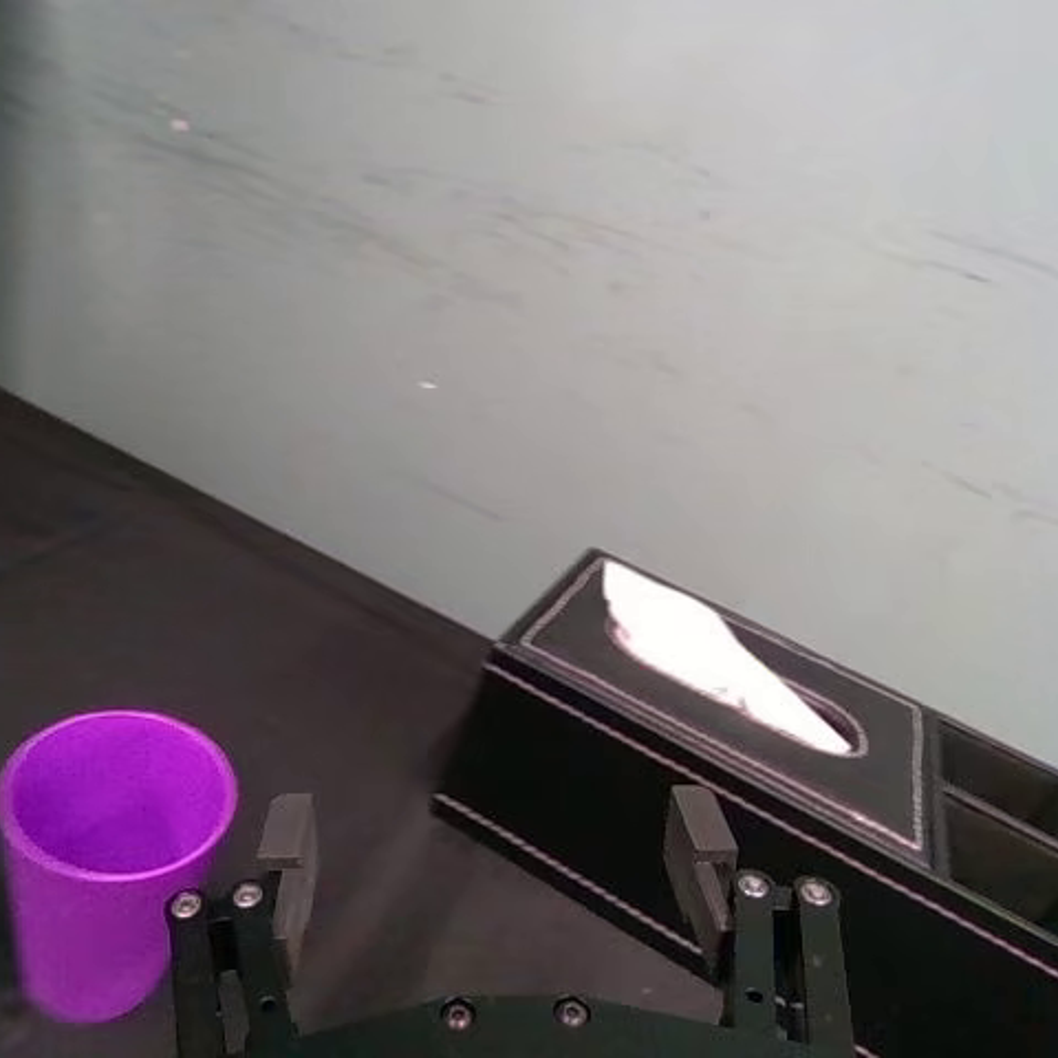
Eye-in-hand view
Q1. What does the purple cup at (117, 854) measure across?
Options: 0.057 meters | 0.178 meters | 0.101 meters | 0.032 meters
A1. 0.057 meters

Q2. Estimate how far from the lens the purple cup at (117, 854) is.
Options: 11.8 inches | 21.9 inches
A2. 11.8 inches

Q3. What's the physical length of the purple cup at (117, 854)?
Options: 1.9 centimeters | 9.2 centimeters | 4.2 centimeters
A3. 9.2 centimeters

